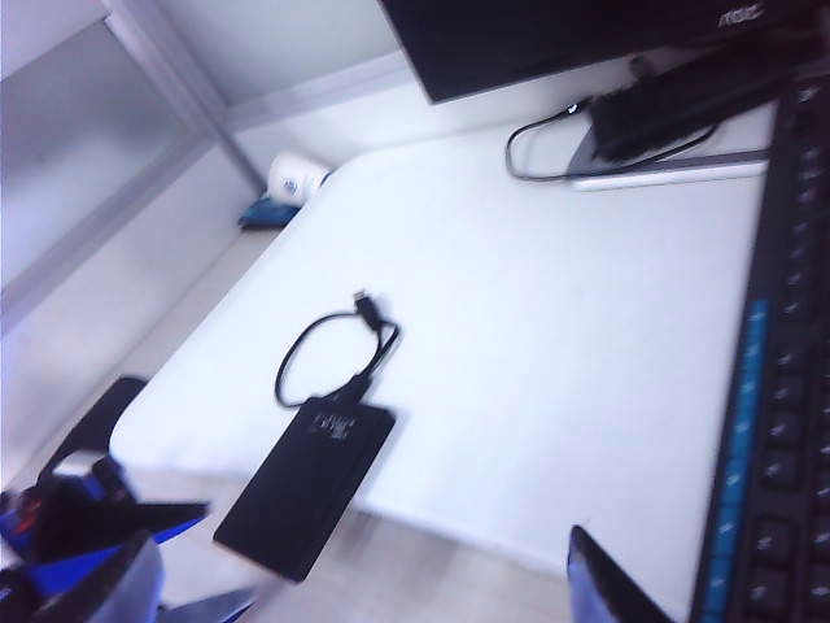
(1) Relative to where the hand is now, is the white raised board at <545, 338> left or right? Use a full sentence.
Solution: In this image, the white raised board at <545, 338> sits on the gripper's right.
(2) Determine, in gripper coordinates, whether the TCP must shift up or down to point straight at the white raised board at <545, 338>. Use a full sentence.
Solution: In the gripper frame, the vertical direction toward the white raised board at <545, 338> is down.
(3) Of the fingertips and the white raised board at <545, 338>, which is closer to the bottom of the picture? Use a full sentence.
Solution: The fingertips are closer to the bottom edge than the white raised board at <545, 338>.
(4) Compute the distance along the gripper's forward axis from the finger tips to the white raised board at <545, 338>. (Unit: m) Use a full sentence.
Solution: In the pointing direction, the distance still to close between the jaws and the white raised board at <545, 338> is 0.261 meters.
